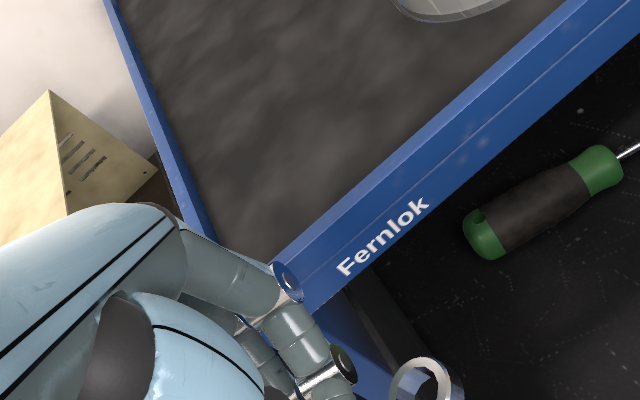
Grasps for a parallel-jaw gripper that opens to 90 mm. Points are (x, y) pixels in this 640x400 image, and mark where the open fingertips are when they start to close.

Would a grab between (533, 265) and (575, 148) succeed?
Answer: Yes

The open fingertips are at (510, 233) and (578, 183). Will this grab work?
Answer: No

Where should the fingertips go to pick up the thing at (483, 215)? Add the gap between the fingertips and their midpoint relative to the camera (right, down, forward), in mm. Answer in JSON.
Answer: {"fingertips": [[525, 176], [576, 238]], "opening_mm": 60, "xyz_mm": [147, 4, 377]}

